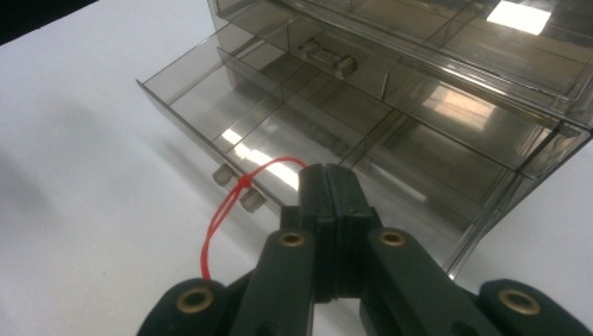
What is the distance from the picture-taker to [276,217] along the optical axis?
0.210 m

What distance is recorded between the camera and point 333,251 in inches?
3.17

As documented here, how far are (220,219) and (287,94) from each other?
124 millimetres

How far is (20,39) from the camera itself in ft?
1.198

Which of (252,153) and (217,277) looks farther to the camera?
(252,153)

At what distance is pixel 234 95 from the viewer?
284 mm

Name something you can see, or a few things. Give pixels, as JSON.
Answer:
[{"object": "clear handle", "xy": [329, 59]}, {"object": "thin red looped tie", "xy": [225, 210]}]

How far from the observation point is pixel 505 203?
15.0cm

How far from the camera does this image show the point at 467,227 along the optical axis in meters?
0.191

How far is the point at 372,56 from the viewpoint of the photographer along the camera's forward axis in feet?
0.500

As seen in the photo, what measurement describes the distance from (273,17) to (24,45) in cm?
35.7

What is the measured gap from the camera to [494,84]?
0.122m

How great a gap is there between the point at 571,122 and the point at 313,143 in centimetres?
16.1

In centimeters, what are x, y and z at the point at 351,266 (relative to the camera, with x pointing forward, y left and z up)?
(8.0, -1.5, -2.6)

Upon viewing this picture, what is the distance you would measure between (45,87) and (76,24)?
0.121 meters

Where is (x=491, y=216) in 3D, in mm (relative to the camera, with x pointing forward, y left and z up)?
(158, -103, -25)

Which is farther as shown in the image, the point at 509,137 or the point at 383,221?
the point at 383,221

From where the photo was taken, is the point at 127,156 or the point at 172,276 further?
the point at 127,156
